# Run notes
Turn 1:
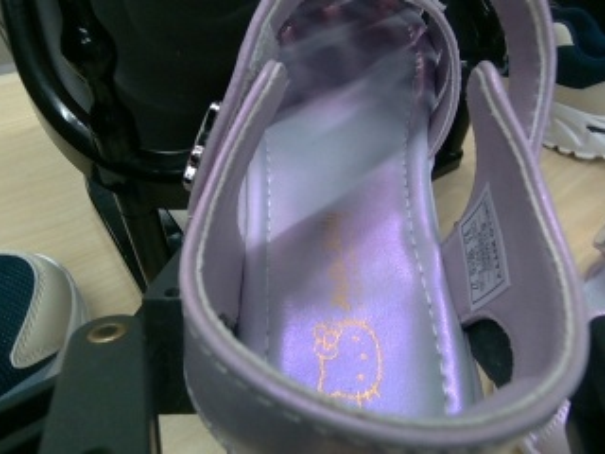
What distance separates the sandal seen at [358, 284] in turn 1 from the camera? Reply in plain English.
3.7 inches or so.

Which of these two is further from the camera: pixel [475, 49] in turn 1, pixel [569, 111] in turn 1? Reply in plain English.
Pixel [569, 111] in turn 1.

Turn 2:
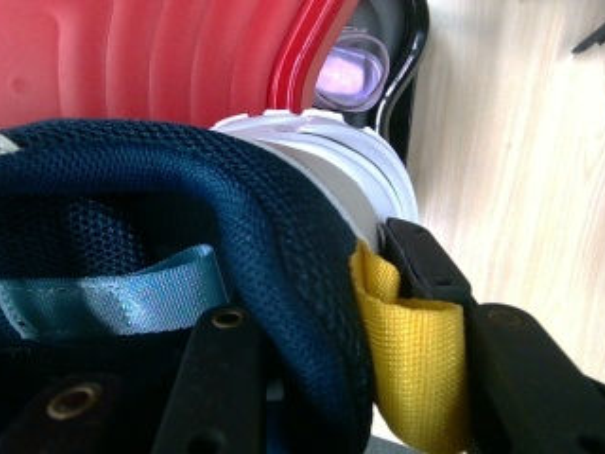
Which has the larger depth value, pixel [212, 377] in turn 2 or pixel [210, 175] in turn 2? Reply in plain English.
pixel [210, 175] in turn 2

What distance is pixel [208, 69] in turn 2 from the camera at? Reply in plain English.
Close to 7.6 inches.

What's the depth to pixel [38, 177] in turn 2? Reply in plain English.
Looks like 3.2 inches.

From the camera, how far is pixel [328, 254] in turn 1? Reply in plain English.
The camera is 3.8 inches from pixel [328, 254] in turn 1.

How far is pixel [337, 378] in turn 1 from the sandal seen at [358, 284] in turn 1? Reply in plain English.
About 0.8 inches, straight-line.

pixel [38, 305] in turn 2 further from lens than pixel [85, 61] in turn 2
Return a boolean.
False

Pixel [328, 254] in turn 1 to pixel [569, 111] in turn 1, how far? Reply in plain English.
Around 14.2 inches, point to point.

